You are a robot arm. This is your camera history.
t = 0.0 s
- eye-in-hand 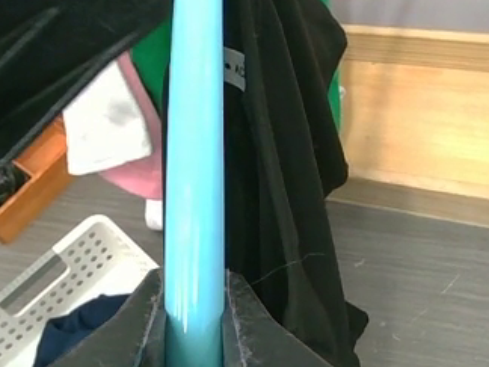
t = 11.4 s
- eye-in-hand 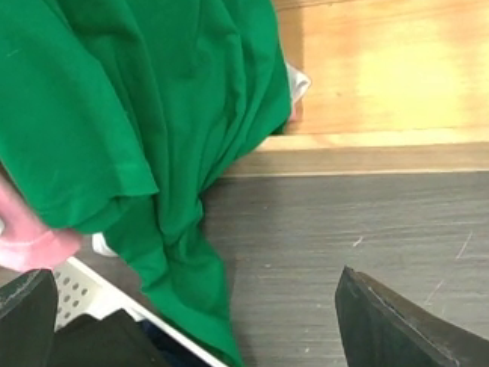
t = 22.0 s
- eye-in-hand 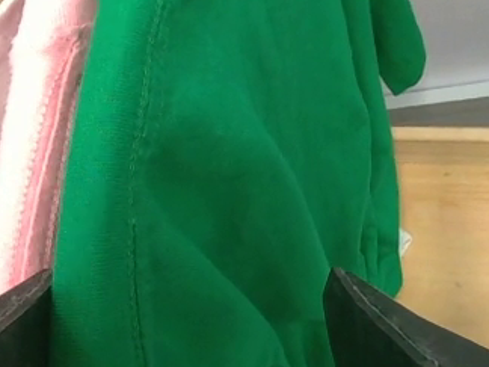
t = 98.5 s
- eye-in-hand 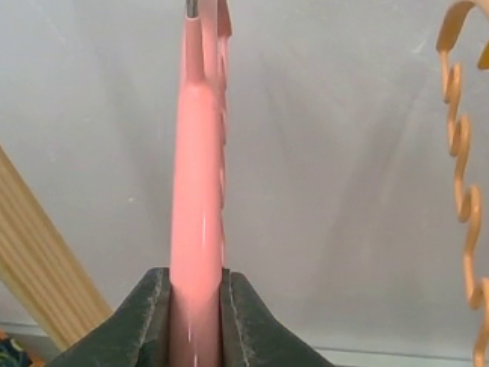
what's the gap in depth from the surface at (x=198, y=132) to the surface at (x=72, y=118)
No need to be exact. 16 in behind.
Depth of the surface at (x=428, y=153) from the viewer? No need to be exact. Approximately 19 in.
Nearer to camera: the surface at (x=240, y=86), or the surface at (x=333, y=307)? Looks like the surface at (x=240, y=86).
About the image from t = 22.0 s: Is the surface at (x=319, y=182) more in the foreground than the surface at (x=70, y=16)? no
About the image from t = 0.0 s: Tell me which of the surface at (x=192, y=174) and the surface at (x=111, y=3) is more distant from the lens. The surface at (x=111, y=3) is the more distant one.
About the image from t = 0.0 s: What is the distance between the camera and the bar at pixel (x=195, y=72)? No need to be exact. Roughly 5 in from the viewpoint.
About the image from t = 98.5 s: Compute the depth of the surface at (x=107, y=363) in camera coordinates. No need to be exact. Roughly 3 in from the viewpoint.
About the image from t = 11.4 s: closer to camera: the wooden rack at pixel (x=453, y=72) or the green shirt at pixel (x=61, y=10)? The green shirt sits closer.
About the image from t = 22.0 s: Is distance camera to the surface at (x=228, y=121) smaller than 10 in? yes
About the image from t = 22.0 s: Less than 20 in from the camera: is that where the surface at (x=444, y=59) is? no
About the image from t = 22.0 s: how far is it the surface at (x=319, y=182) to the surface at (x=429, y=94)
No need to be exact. Somewhere around 16 in.
